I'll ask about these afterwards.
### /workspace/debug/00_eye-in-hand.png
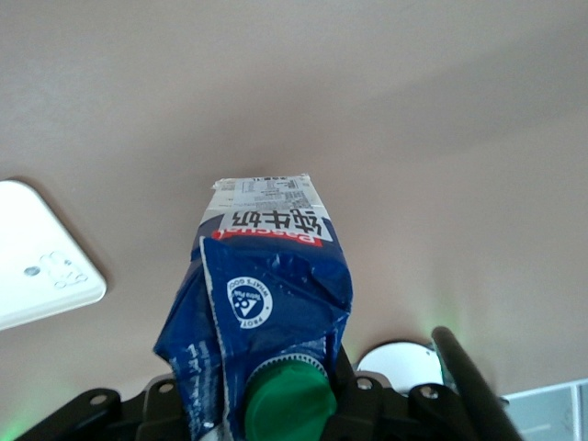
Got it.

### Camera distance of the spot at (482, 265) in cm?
About 54.4 centimeters

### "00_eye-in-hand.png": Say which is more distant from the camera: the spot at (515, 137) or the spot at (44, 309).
The spot at (44, 309)

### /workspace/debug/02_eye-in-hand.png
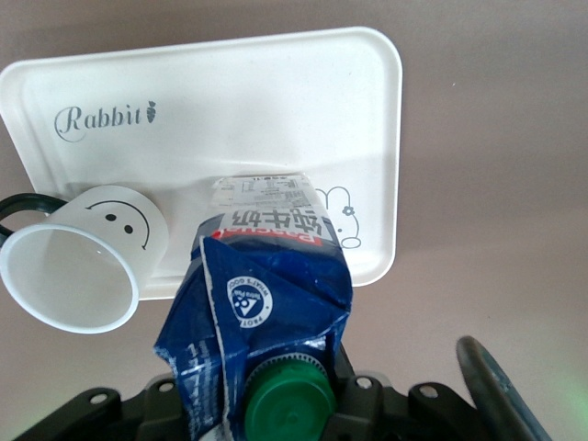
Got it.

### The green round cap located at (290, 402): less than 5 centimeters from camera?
No

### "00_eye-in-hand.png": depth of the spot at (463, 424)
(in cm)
About 9.3 centimeters

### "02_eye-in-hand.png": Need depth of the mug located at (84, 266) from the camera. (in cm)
About 29.4 centimeters

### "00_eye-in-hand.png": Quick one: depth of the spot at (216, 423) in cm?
About 11.2 centimeters

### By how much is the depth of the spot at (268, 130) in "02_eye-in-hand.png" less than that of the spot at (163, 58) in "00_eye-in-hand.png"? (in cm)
11.7 centimeters

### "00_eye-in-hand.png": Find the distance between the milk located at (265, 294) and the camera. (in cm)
About 12.2 centimeters

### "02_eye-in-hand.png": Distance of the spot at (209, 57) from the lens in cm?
About 26.2 centimeters

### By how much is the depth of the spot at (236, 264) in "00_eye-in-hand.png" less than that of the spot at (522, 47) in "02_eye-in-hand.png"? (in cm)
13.4 centimeters

